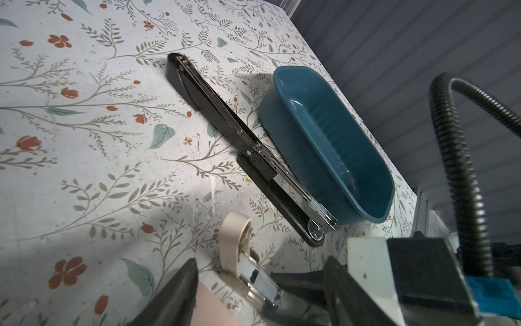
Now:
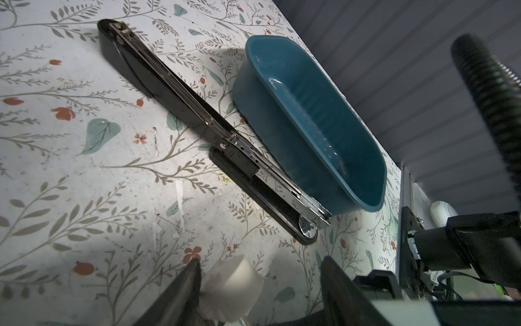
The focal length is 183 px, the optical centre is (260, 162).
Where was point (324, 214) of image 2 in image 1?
[330, 220]
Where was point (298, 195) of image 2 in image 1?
[308, 200]
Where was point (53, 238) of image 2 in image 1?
[130, 203]
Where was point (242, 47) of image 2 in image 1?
[270, 73]
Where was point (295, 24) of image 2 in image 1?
[317, 52]
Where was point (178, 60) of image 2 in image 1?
[218, 82]
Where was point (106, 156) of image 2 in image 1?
[165, 151]
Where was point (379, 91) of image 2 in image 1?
[396, 117]
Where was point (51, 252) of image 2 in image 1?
[129, 213]
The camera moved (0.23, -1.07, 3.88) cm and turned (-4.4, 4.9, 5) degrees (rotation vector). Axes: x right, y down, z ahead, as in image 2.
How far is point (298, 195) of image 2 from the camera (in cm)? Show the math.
In image 1: (308, 200)
Lens distortion: small
Without the rotation = (308, 200) rotated by (4.4, -4.9, -5) degrees = (294, 181)
Parallax in y = 181 - 195 = -14 px
Pixels from centre = 181 - 162 = 19 px
Depth = (focal length · move down - pixels from centre · move ahead) / parallax = (183 · (-1.07) - 19 · 3.88) / (-14) = (-195.81 - 73.72) / (-14) = -269.53 / (-14) = 19.3 cm
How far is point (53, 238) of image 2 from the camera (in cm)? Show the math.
In image 1: (130, 203)
Lens distortion: small, but non-square pixels can throw off triangulation
Depth ≈ 10.7 cm
